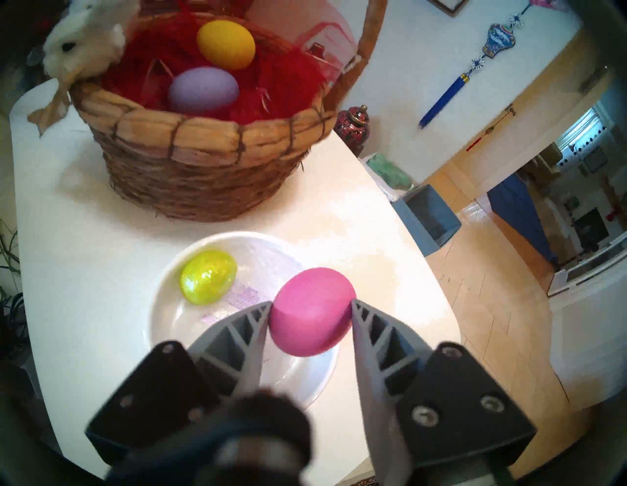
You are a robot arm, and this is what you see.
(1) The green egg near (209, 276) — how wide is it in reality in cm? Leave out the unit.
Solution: 4.4
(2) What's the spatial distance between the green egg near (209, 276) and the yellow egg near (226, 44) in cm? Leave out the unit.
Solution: 18.5
